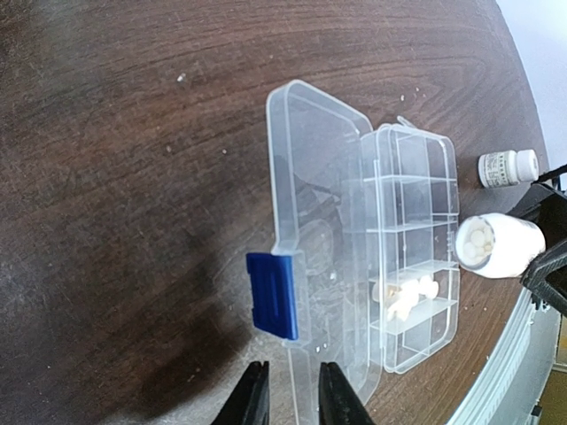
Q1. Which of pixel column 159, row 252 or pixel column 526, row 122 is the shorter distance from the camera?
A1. pixel column 159, row 252

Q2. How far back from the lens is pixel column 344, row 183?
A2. about 13.0 cm

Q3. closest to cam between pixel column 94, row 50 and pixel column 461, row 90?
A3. pixel column 94, row 50

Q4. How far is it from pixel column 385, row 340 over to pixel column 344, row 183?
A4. about 8.0 cm

